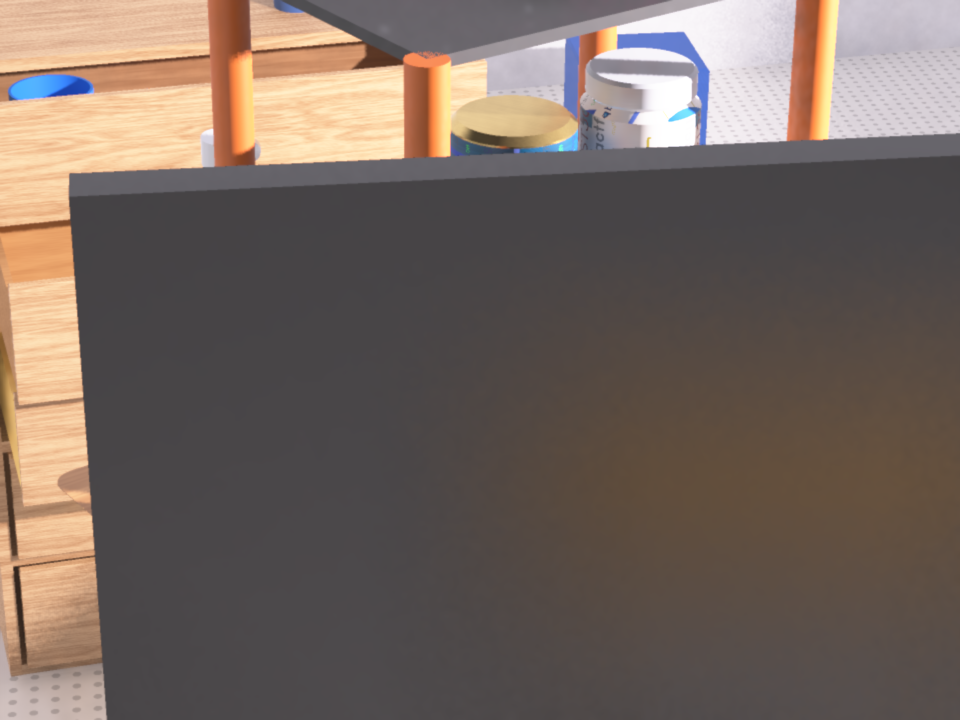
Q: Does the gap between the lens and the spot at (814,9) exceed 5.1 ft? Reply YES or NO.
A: NO
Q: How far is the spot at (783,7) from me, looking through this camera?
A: 15.6 ft
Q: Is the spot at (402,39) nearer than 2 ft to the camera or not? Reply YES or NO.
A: NO
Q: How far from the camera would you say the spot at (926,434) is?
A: 2.9 ft
